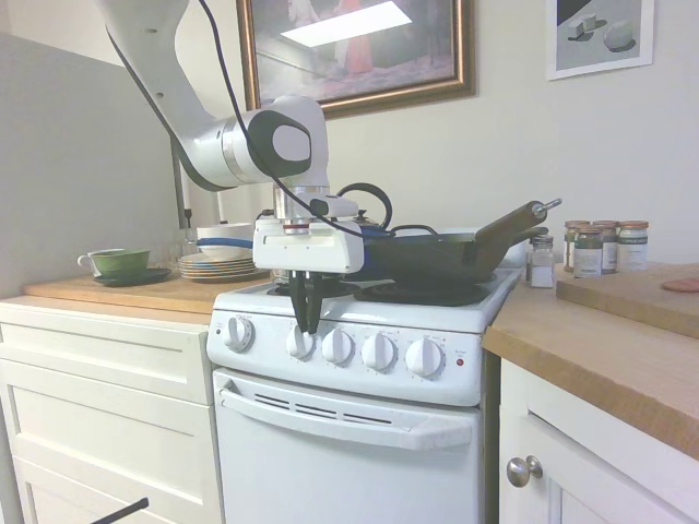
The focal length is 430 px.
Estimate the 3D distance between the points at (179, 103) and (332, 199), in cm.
23.6
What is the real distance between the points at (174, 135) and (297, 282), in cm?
26.9
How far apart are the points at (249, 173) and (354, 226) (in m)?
0.161
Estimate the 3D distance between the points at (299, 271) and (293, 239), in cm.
4.9
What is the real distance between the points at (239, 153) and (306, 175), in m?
0.108
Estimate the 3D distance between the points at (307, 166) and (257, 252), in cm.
18.5
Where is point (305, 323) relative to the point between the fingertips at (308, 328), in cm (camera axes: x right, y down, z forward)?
-0.4, -0.9, -1.2
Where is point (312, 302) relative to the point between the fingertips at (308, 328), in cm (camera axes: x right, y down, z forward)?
0.8, -4.1, -1.8
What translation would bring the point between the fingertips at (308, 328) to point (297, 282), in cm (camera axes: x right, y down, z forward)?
-1.6, -7.2, -1.1
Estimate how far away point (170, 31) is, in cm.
49.7
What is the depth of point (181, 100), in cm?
56.8
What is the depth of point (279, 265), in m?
0.680
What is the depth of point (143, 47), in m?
0.488
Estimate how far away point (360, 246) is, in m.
0.619
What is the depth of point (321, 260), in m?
0.628
